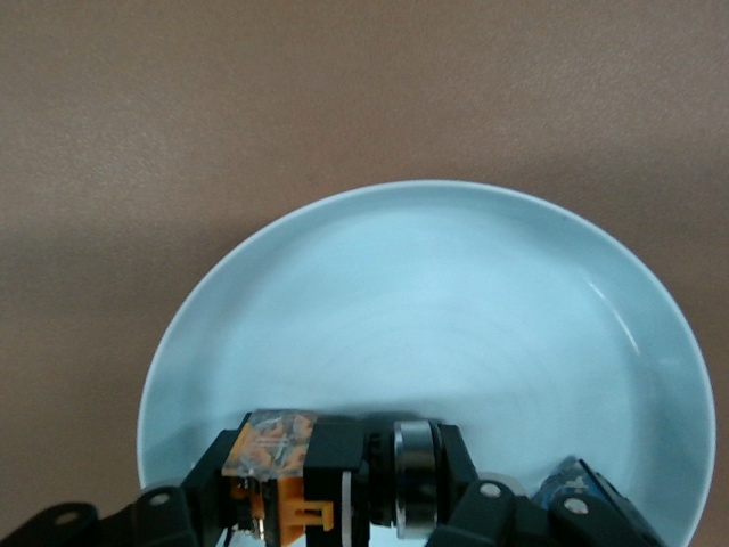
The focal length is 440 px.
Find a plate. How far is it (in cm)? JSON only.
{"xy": [467, 304], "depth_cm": 14.8}
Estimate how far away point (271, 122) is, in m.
0.14
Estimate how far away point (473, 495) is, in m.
0.11
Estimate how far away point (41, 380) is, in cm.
15.9
